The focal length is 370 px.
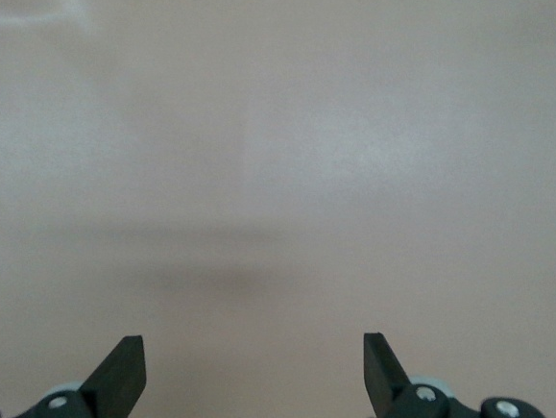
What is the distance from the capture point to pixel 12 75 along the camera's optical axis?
0.650 meters

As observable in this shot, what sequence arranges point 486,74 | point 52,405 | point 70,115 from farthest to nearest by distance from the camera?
1. point 70,115
2. point 486,74
3. point 52,405

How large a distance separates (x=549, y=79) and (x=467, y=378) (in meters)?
0.514

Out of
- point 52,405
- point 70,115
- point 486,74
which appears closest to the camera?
point 52,405

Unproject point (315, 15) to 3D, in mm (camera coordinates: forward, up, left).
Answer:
(606, 319, -62)

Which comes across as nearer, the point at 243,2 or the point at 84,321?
the point at 243,2

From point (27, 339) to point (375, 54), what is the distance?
799 millimetres

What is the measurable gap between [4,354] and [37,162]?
14.20 inches

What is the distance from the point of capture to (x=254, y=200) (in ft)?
2.088

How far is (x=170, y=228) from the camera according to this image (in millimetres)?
651

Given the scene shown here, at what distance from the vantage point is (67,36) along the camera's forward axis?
0.638 meters

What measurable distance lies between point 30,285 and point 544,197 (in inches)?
35.74

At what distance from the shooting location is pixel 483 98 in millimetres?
597

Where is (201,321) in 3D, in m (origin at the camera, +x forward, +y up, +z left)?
(0.660, -0.199, 0.136)

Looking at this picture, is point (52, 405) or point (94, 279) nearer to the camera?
point (52, 405)

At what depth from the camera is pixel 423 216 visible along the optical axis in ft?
2.029

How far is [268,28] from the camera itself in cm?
61.3

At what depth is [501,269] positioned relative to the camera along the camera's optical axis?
616 mm

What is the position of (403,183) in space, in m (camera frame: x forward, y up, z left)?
(0.616, 0.043, -0.209)

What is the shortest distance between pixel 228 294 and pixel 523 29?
2.148 ft

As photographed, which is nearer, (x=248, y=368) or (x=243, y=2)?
(x=243, y=2)

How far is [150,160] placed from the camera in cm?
64.5

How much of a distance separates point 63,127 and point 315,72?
1.475 ft
